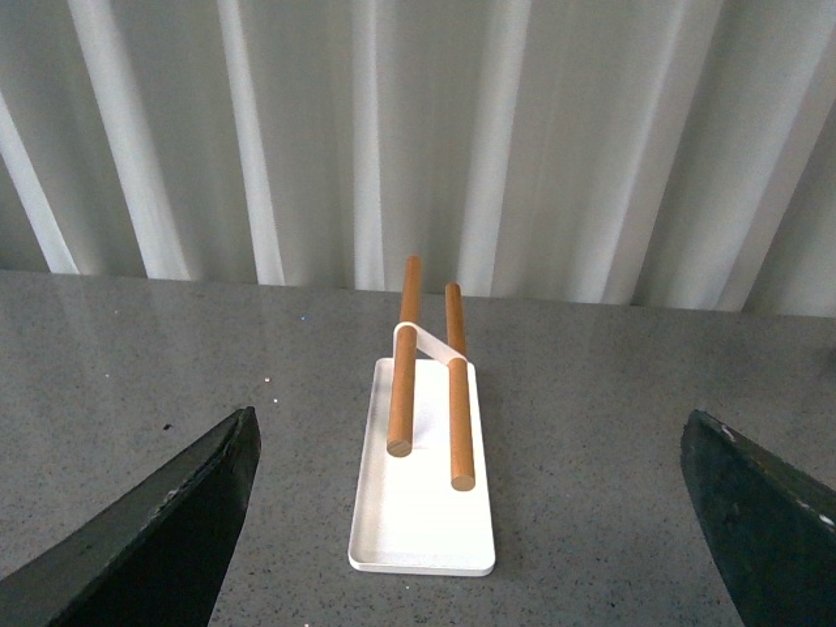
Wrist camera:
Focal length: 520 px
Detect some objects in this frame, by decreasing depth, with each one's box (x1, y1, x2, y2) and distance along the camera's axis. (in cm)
white tray: [349, 358, 495, 576], 39.9 cm
white strap: [393, 321, 466, 366], 39.3 cm
brown wooden rod: [387, 256, 421, 457], 31.0 cm
brown wooden rod: [445, 283, 475, 491], 29.4 cm

